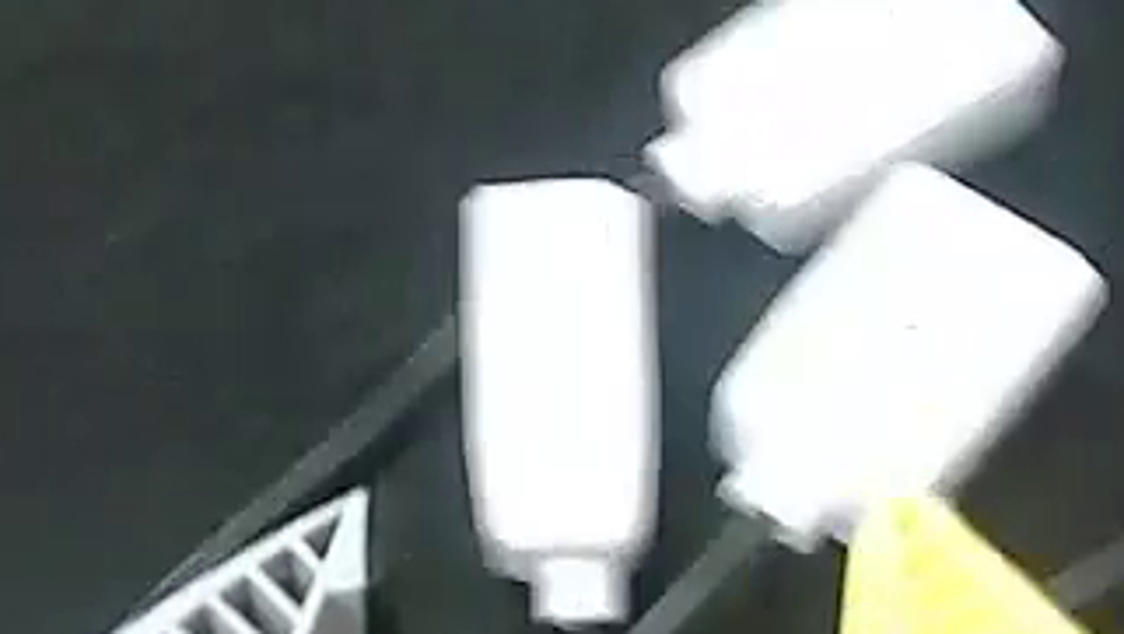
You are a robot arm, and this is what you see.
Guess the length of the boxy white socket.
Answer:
5.8 centimeters
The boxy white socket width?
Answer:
2.6 centimeters
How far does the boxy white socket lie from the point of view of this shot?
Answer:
20.5 centimeters
